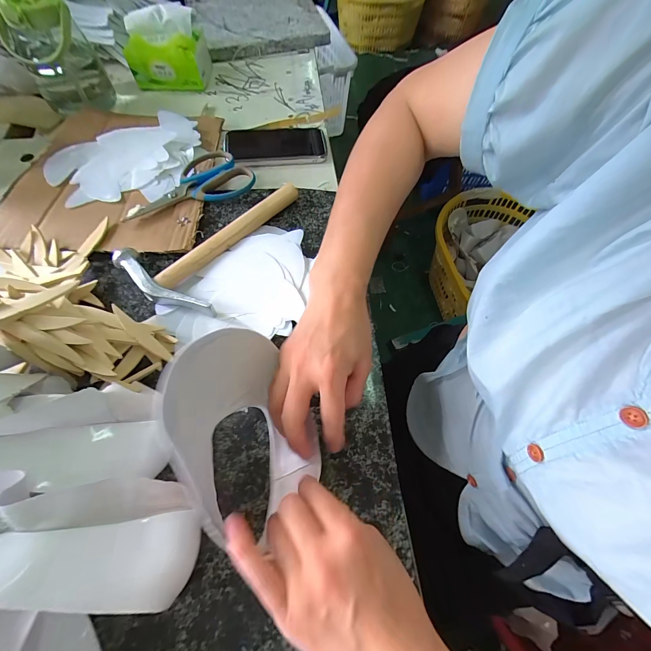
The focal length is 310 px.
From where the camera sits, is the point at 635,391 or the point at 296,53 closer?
the point at 635,391

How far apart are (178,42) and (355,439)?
74.1 cm

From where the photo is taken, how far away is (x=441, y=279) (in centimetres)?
115.3

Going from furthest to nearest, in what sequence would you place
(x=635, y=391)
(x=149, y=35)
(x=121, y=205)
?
(x=149, y=35) > (x=121, y=205) > (x=635, y=391)

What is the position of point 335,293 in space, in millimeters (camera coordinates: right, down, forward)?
(9, -28, 267)

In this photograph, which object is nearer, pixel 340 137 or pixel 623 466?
pixel 623 466

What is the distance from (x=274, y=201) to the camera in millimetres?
423

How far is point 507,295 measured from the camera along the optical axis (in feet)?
0.733

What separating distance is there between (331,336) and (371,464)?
144mm

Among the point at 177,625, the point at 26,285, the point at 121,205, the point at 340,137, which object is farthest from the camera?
the point at 340,137

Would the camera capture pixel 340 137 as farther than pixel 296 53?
Yes

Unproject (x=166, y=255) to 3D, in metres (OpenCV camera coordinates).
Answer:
(-0.205, -0.091, 0.399)

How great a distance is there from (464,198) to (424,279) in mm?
344

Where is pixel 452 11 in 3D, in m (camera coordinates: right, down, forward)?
(0.770, -1.908, 1.880)

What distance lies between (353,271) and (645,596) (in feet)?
0.886

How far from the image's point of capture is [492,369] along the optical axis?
0.799 feet

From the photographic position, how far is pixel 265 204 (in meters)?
0.416

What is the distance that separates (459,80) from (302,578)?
391 millimetres

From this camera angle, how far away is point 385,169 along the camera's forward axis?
0.951 feet

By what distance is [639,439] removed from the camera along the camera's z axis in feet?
0.593

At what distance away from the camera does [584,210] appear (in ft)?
0.555

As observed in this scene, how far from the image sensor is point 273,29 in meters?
0.699

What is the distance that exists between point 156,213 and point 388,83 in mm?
1216
